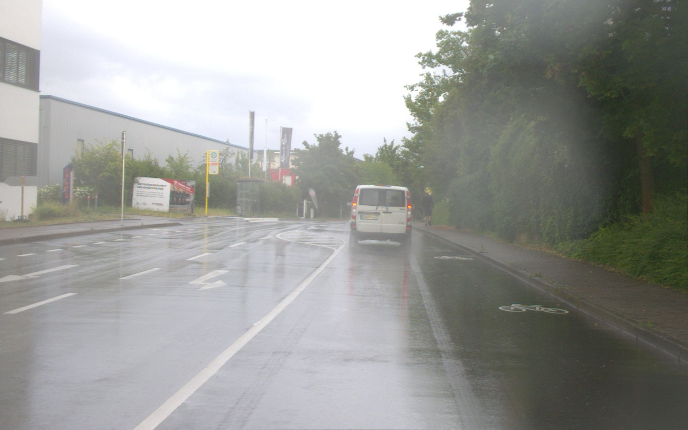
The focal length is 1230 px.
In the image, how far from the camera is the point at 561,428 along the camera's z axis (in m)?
8.56

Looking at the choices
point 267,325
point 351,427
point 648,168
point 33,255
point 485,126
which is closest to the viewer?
point 351,427

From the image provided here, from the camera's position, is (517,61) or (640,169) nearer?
(517,61)

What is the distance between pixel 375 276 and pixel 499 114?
16752 millimetres

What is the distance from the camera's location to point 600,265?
26829 millimetres

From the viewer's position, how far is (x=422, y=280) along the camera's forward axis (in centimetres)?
3540

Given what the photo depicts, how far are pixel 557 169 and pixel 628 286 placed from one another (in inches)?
375

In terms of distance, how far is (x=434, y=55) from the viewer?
74.8m

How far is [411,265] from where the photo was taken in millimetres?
35642

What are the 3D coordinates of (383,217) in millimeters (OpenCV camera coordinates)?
(1217, 190, 35508)

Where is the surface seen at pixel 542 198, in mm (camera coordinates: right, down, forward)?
(5810, -346, 35560)

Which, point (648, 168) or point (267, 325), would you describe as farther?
point (648, 168)

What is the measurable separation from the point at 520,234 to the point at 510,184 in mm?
6320

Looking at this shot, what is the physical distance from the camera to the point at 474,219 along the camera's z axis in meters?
51.9

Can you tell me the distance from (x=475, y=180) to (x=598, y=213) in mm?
18693

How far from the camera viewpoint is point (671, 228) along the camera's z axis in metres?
22.6

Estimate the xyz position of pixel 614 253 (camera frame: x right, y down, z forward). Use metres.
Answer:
(5.89, 0.93, 26.56)

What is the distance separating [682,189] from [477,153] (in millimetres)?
23319

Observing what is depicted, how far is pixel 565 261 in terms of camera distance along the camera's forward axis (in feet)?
93.9

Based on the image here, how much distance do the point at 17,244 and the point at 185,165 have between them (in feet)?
160

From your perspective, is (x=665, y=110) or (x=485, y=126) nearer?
(x=665, y=110)

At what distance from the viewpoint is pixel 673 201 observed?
27.9 m

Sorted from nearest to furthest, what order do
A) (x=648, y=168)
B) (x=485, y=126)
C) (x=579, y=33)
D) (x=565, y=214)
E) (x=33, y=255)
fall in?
(x=579, y=33) → (x=33, y=255) → (x=648, y=168) → (x=565, y=214) → (x=485, y=126)
